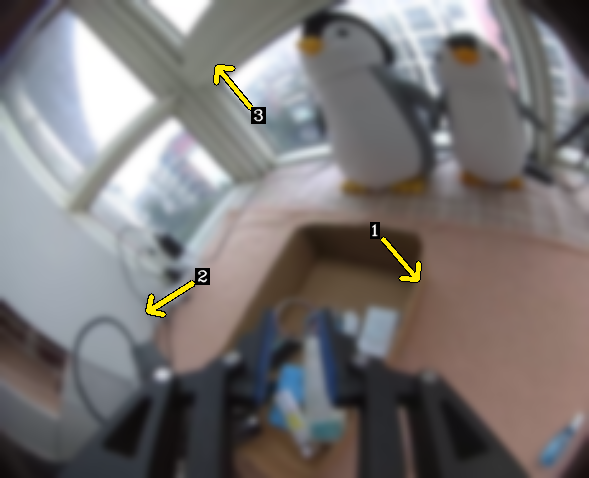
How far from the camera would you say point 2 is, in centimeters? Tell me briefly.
Looks like 46.6 cm.
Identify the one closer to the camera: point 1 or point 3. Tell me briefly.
Point 1, it seems.
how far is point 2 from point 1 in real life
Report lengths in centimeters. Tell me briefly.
Close to 56.5 cm.
